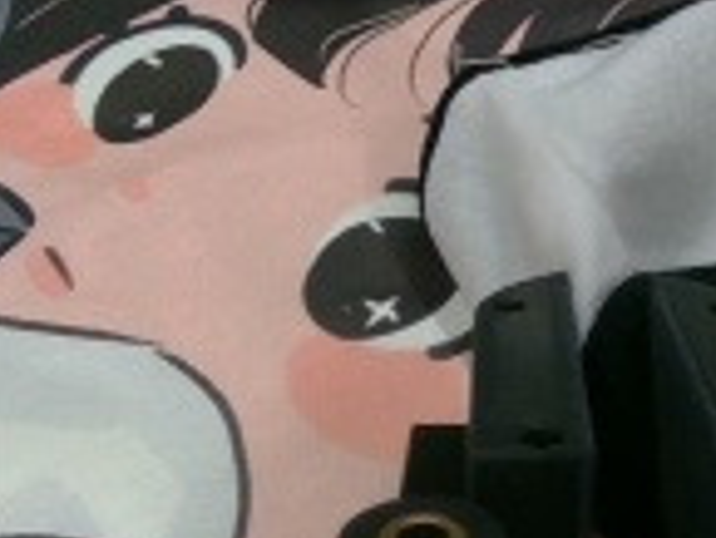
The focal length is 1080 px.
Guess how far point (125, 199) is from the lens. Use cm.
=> 13.9
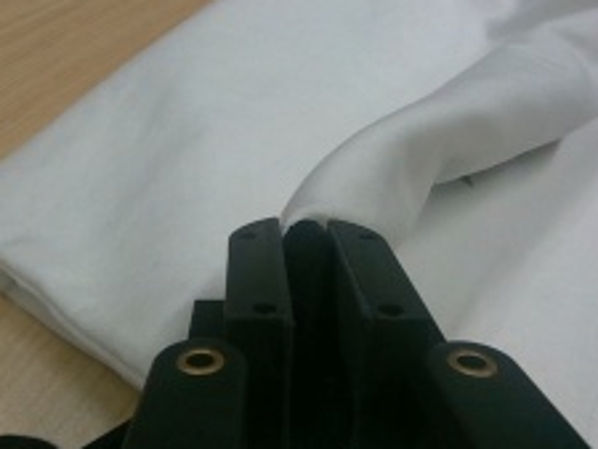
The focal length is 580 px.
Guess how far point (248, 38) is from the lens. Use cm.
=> 23.8
